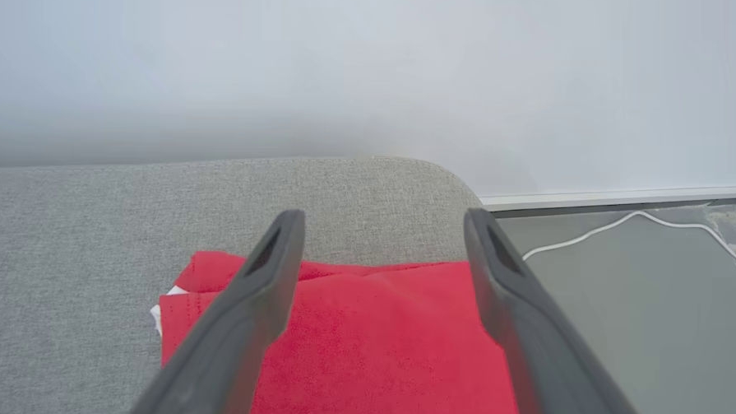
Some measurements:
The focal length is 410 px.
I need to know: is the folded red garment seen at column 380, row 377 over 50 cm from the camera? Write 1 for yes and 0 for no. 0
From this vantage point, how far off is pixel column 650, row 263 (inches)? About 28.5 in from the camera.
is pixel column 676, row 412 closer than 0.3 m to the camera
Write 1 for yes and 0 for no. 0
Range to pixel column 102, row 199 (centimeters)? Pixel column 102, row 199 sits about 28.2 cm away.
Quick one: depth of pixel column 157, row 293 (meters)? The camera is 0.247 m from pixel column 157, row 293.
